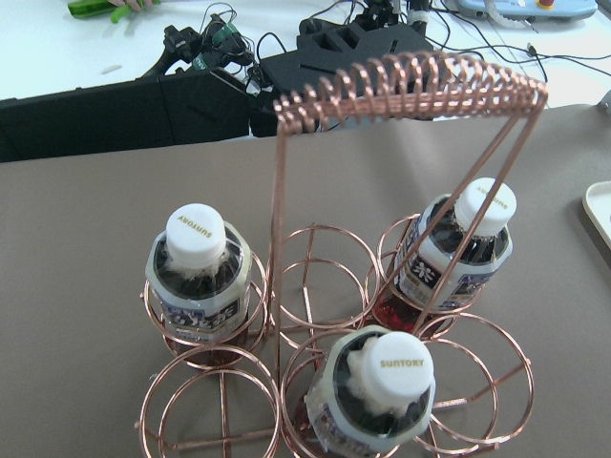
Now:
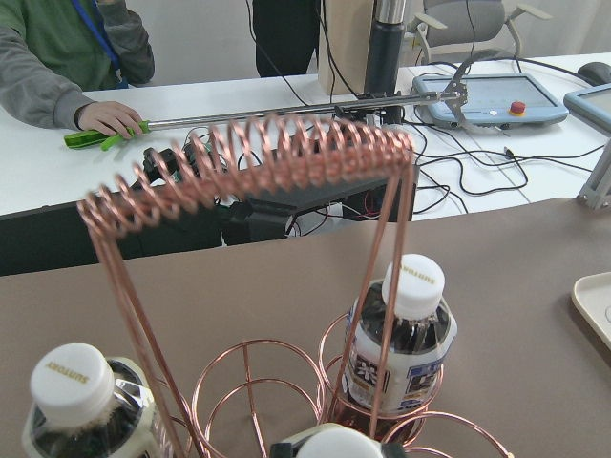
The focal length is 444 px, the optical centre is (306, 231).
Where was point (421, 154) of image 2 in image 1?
[444, 45]
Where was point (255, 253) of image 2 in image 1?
[289, 146]
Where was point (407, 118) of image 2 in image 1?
[432, 4]
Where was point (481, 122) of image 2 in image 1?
[509, 14]
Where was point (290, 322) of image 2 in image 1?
[326, 214]
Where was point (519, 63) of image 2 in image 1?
out of view
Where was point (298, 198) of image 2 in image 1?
hidden
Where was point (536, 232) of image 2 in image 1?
[556, 137]
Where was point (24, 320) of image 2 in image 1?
[75, 202]
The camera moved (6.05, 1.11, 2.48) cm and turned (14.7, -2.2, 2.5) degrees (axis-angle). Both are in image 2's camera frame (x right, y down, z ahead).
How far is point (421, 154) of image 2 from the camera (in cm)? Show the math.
Match in image 1: (444, 45)
Lens distortion: small
With the camera's turn undone = (444, 45) rotated by (-14.7, 2.2, -2.5) degrees = (447, 161)
Shift in x = 447 − 421 = 26 px
Pixels from centre = 447 − 306 = 141 px
Depth = (focal length × move right − pixels from centre × move ahead) ÷ shift = (444 × 6.05 − 141 × 2.48) ÷ 26 = (2686.2 − 349.68) ÷ 26 = 2336.52 ÷ 26 = 89.9 cm
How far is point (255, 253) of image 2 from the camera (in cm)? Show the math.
Match in image 1: (289, 146)
Lens distortion: small
With the camera's turn undone = (289, 146) rotated by (-14.7, 2.2, -2.5) degrees = (305, 261)
Shift in x = 305 − 255 = 50 px
Pixels from centre = 305 − 306 = -1 px
Depth = (focal length × move right − pixels from centre × move ahead) ÷ shift = (444 × 6.05 − (-1) × 2.48) ÷ 50 = (2686.2 − (-2.48)) ÷ 50 = 2688.68 ÷ 50 = 53.8 cm
